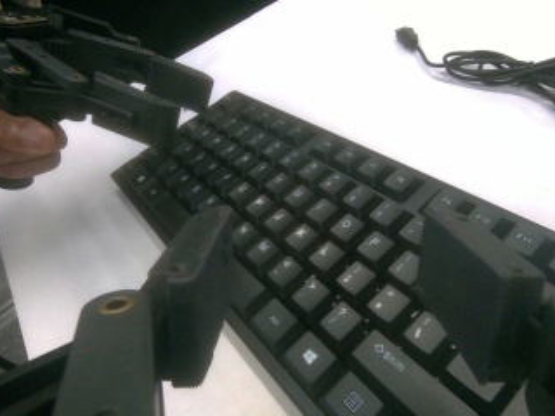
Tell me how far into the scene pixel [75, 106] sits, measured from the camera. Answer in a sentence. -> The depth at pixel [75, 106] is 18.2 centimetres.
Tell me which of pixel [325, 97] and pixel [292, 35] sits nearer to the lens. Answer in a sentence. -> Checking pixel [325, 97] against pixel [292, 35], the one with less depth is pixel [325, 97].
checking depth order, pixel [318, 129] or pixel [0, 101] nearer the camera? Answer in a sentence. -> Comparing pixel [318, 129] and pixel [0, 101], the smaller distance from the camera belongs to pixel [0, 101].
